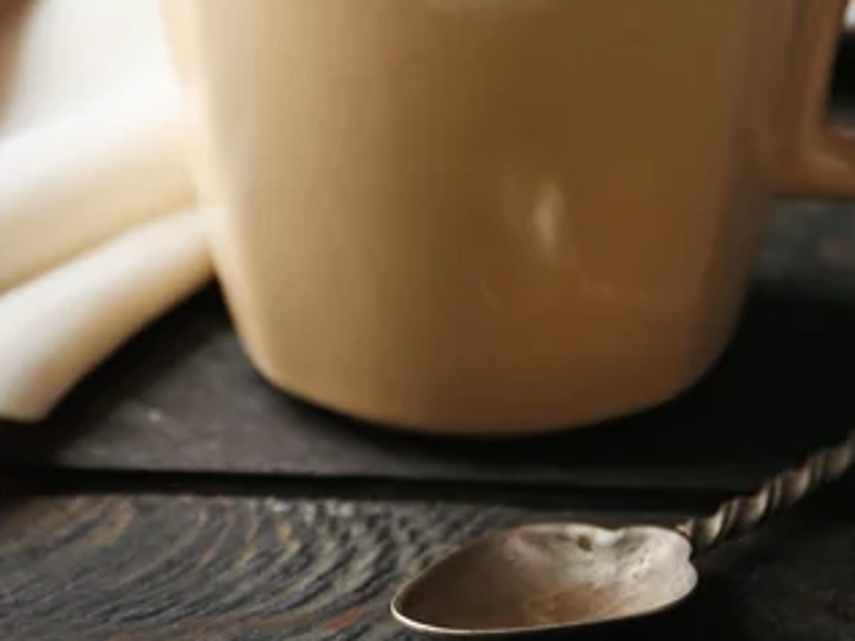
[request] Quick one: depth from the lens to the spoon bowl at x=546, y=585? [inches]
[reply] 13.2 in
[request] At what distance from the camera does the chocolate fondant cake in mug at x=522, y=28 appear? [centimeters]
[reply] 34.1 cm
